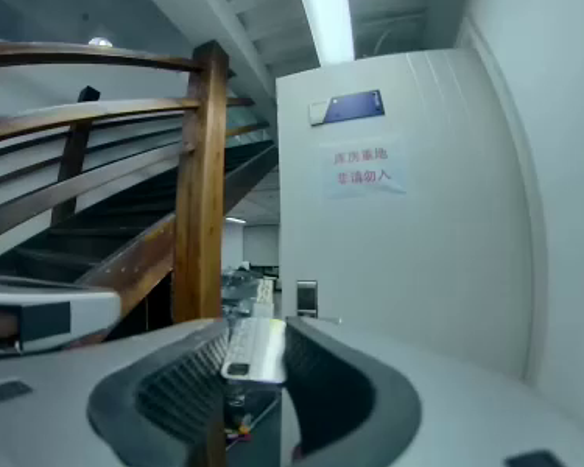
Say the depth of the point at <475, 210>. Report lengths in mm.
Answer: 674 millimeters.
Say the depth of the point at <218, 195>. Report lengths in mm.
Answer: 973 millimeters.
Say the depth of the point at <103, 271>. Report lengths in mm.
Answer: 582 millimeters.
